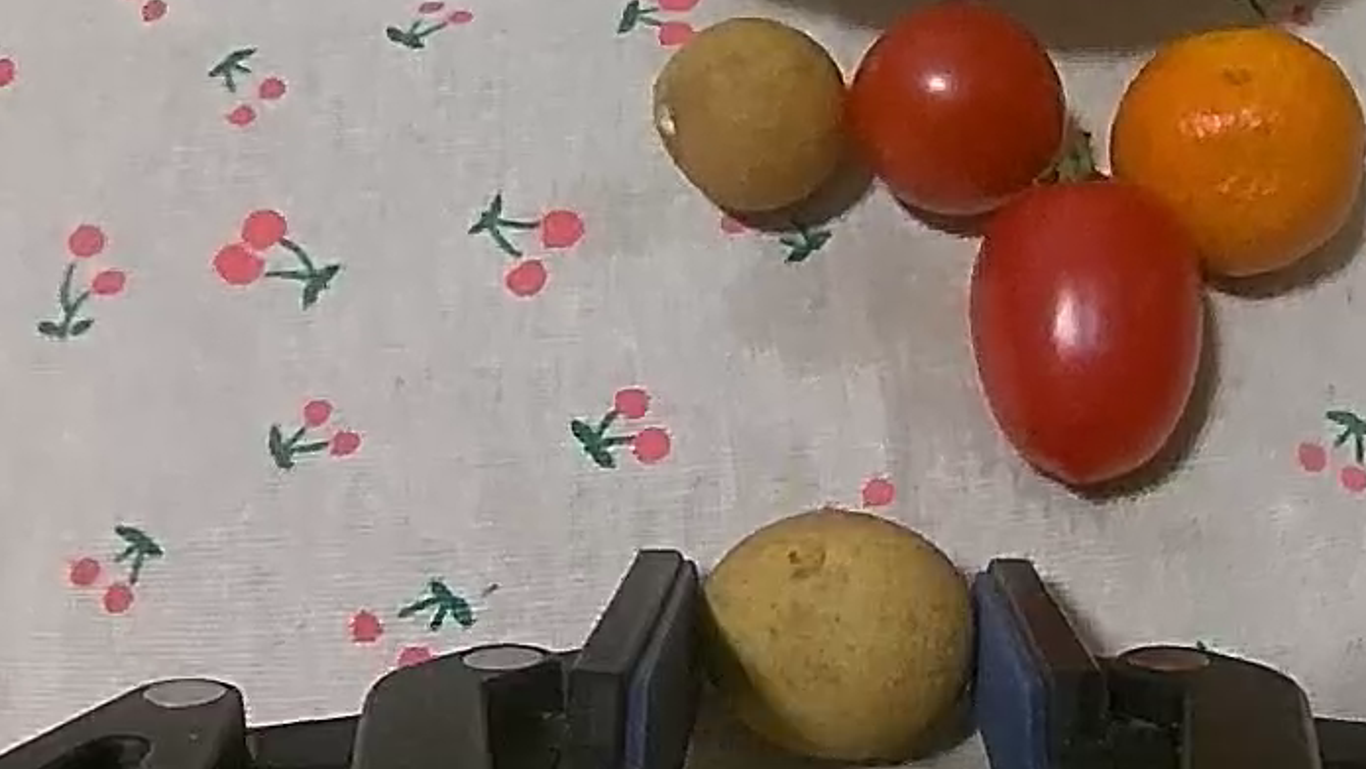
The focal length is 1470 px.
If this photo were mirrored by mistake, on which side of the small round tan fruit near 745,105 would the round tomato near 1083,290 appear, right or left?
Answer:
left
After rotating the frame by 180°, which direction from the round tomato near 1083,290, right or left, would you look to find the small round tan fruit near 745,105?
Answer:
right
